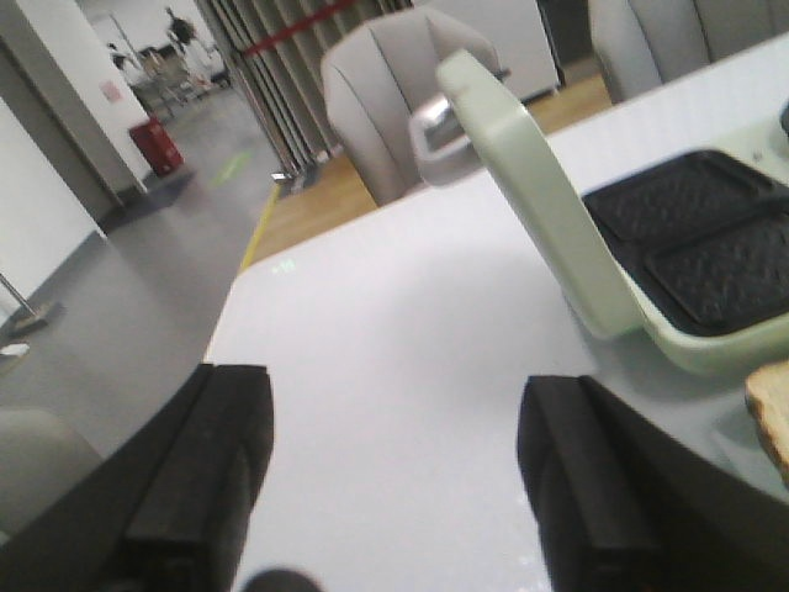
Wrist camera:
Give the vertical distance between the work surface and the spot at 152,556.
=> about 29.2 cm
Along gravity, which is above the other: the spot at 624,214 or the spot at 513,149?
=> the spot at 513,149
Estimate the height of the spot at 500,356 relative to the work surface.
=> about 0.0 cm
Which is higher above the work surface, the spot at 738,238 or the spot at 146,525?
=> the spot at 146,525
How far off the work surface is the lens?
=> about 33.9 cm
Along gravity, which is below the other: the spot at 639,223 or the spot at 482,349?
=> the spot at 482,349
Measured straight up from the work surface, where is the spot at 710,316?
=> about 5.5 cm
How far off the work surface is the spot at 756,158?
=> about 6.1 cm
